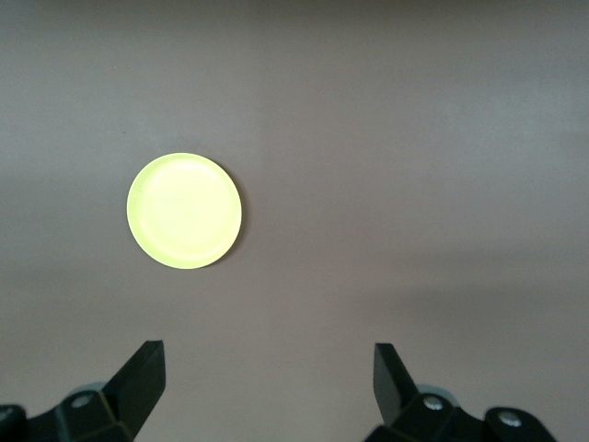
Does a 0.3 m opening suffice to grasp the yellow plate located at (185, 210) across its width? Yes.
Need depth of the yellow plate located at (185, 210) from the camera. Measure in m. Reply in plain English. The yellow plate located at (185, 210) is at a depth of 0.576 m.
